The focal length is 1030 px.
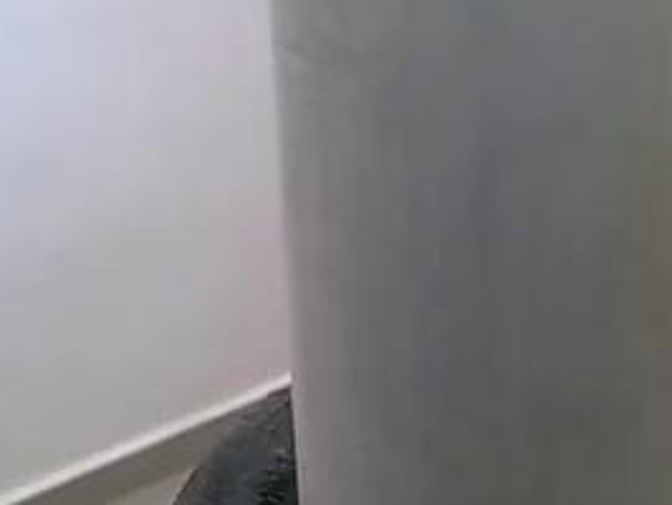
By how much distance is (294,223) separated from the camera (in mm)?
60

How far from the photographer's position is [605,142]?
0.05m

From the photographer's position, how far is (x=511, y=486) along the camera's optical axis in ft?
0.17

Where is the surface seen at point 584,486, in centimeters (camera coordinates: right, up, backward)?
(1.3, -1.2, -5.1)

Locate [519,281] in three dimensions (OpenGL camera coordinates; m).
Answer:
(0.010, -0.002, -0.052)

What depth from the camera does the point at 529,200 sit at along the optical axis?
0.05 meters

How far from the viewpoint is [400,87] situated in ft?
0.18

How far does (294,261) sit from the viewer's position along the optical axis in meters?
0.06

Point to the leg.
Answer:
(627, 284)

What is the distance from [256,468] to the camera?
0.240 feet

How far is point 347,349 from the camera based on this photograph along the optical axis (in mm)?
56
